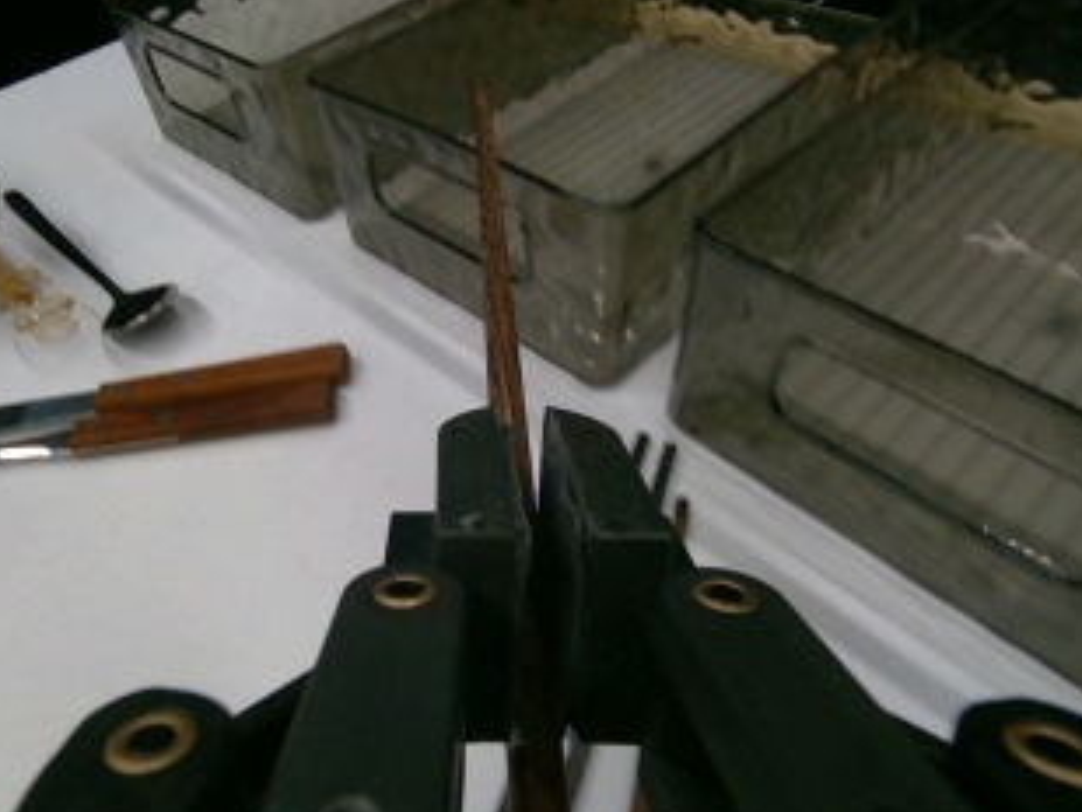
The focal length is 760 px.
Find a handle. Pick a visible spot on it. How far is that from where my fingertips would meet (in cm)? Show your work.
Where the fingertips would meet: at (504, 457), depth ≈ 11.2 cm
Handle: at (288, 404), depth ≈ 27.3 cm
Forward = object depth - fingertip depth = 27.3 - 11.2 = 16.1 cm
Right of the fingertips ≈ -6.4 cm
Down from the fingertips ≈ -1.0 cm
Straight-line distance = √(forward² + right² + down²) = √(16.1² + (-6.4)² + (-1.0)²) = 17.4 cm
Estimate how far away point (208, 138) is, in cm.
38.9
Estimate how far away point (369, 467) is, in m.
0.260
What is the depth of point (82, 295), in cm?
35.1
